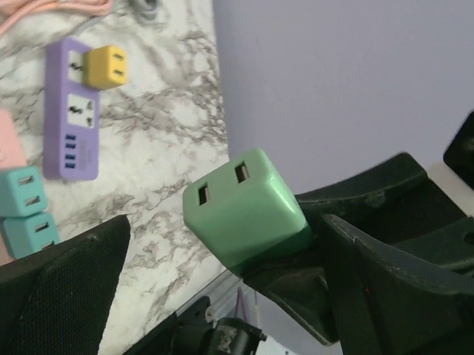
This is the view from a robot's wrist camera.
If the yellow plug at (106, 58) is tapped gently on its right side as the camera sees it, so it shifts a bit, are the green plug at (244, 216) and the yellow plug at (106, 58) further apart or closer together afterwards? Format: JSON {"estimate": "further apart"}
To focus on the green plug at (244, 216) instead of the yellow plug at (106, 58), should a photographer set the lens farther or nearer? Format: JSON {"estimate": "nearer"}
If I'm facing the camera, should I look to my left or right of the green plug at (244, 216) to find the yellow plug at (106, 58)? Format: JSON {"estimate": "right"}
